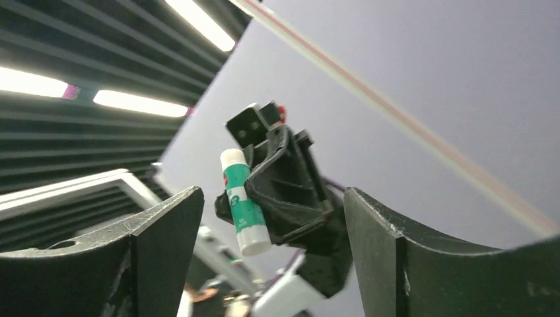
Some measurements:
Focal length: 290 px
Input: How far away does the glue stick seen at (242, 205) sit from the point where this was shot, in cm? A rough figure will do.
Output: Approximately 18 centimetres.
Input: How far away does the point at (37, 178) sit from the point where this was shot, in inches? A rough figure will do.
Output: Approximately 89 inches.
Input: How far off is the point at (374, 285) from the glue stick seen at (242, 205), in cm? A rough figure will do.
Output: Approximately 10 centimetres.
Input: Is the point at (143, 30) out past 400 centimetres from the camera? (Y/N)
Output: N.
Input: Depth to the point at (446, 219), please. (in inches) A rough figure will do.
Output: Approximately 26 inches.
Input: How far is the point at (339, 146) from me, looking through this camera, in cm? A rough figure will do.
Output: Approximately 71 centimetres.
